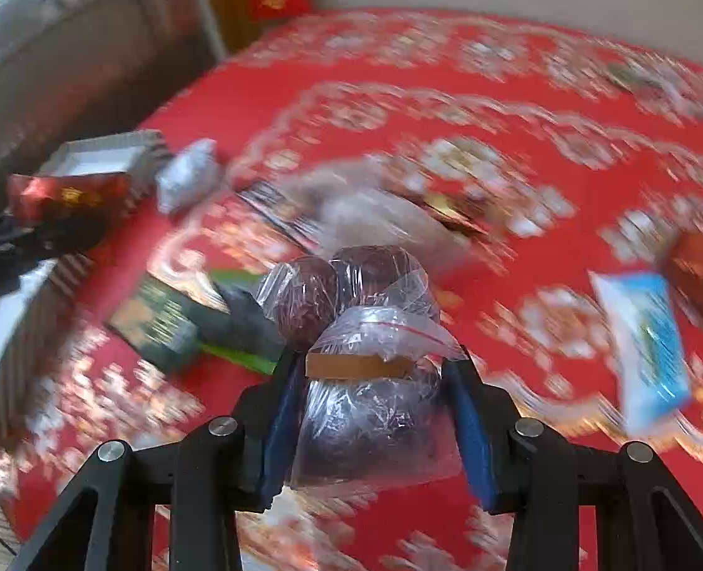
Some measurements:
Q1. In this picture, how far from the camera is the point at (614, 97)?
A) 650 millimeters
B) 297 millimeters
A1. B

Q2. From the point at (587, 89), how far is the point at (467, 11)?
A) 142 millimeters
B) 651 millimeters
C) 305 millimeters
D) 1393 millimeters
A2. C

Q3. Let me know whether the point at (405, 411) is farther from the camera than 40 millimeters.
A) No
B) Yes
A3. B

